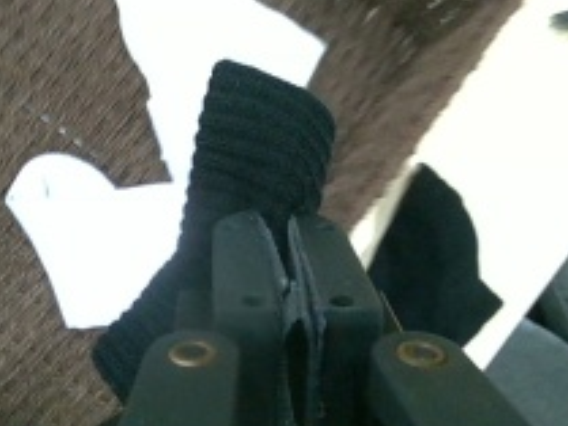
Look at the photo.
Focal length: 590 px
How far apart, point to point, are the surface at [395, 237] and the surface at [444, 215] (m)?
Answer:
roughly 0.034 metres
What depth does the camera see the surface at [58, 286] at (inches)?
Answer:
13.8 inches or so.
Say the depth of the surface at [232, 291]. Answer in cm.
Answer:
8.4 centimetres or so.
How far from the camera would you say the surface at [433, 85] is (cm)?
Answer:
Close to 31.2 centimetres.
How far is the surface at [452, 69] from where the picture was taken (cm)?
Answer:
Maybe 30.4 centimetres.
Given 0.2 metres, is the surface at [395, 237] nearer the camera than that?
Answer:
No
